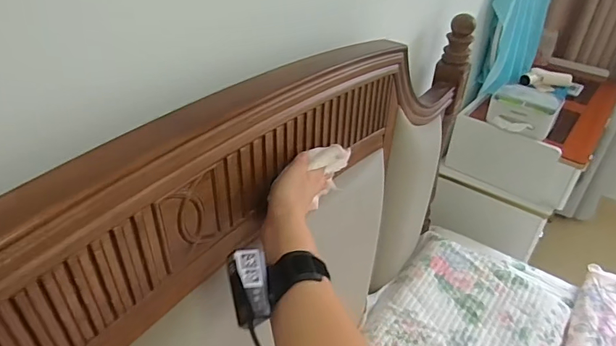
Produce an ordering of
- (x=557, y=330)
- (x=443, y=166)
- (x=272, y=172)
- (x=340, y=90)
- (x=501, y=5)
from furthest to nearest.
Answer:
(x=443, y=166) > (x=501, y=5) > (x=557, y=330) > (x=340, y=90) > (x=272, y=172)

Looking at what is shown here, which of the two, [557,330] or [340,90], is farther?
[557,330]

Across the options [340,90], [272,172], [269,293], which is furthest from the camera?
[340,90]

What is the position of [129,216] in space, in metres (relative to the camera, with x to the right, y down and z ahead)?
(-0.152, 0.037, 0.364)

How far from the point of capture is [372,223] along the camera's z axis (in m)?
0.863

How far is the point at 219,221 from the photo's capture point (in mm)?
484

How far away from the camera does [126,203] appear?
35.7cm

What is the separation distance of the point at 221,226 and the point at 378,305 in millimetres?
682

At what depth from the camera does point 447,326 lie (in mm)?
1007

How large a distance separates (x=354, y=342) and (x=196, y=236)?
0.659ft

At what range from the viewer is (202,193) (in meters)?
0.440

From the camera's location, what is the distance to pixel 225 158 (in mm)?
447

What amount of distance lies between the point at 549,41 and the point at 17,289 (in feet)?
7.193

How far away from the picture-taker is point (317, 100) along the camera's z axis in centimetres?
56.0

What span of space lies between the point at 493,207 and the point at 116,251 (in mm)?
1343

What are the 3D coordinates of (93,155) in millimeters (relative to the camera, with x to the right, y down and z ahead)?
(-178, -15, 356)

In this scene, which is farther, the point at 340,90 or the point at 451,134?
the point at 451,134

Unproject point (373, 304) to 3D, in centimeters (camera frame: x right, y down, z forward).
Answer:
(16.3, 32.6, 105.9)

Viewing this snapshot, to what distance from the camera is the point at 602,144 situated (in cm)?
201.9

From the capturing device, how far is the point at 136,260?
1.303 feet

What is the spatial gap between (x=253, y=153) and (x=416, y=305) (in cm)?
74.1

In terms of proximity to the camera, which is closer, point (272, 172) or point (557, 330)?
point (272, 172)

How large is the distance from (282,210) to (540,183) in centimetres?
124.3
